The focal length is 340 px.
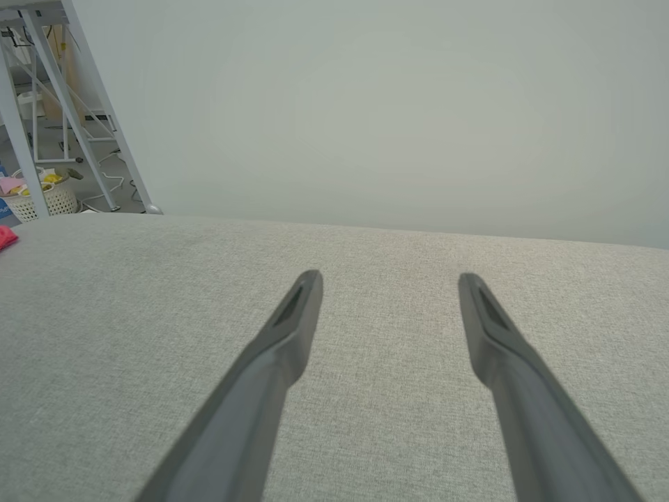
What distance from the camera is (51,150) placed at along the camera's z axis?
2.250 metres

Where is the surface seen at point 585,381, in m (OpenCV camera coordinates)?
(0.189, 0.100, 0.236)

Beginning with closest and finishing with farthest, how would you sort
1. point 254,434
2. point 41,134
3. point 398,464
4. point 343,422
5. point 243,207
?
point 254,434 < point 398,464 < point 343,422 < point 243,207 < point 41,134

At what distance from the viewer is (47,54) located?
3.983ft

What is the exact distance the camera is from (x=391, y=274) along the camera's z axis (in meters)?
0.368

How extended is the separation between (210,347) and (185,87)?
571mm

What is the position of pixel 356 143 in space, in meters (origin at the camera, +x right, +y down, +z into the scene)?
(0.040, -0.196, 0.619)

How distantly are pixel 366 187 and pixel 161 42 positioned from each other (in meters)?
0.452

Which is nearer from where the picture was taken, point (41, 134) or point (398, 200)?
point (398, 200)

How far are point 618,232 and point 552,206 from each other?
12.8cm

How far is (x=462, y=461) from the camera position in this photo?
0.204 metres

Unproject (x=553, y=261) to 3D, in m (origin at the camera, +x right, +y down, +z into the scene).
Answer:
(0.256, 0.012, 0.372)

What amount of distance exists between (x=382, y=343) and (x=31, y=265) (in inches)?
17.60

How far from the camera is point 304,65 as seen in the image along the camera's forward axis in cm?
57.6

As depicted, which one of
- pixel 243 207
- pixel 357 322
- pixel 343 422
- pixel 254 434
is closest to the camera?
pixel 254 434

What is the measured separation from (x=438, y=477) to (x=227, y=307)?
0.234 metres

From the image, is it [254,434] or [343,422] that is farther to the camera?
[343,422]

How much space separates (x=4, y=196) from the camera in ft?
4.543

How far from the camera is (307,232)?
474 millimetres

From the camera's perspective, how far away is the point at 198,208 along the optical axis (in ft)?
2.785

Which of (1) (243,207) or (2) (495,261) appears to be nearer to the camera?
(2) (495,261)

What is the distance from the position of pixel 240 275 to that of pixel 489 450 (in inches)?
11.31

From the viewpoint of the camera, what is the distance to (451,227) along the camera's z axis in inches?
25.40
